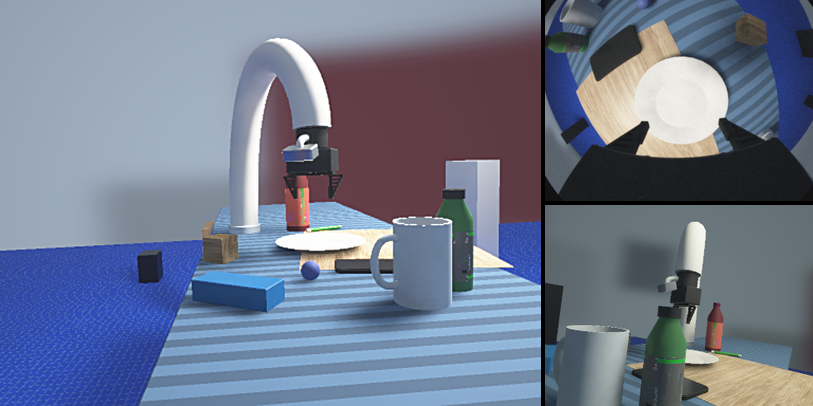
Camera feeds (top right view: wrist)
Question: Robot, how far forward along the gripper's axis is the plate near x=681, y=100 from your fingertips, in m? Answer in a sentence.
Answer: Measured along the approach axis, the fingertips are short of the plate near x=681, y=100 by 0.105 m.

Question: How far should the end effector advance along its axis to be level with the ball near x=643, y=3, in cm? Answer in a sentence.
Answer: Moving straight along its axis, the tool tip reaches the level of the ball near x=643, y=3 after 9.2 cm.

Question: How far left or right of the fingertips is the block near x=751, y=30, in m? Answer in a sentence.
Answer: Centering the tool tip on the block near x=751, y=30 calls for a sideways translation of 0.120 m to the right.

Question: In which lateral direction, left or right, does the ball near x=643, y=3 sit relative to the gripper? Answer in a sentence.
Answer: Relative to my fingers, the ball near x=643, y=3 is on my left.

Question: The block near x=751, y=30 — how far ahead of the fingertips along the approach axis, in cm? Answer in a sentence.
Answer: Depth-wise, along the approach, the block near x=751, y=30 lies in front of the fingers by 6.6 cm.

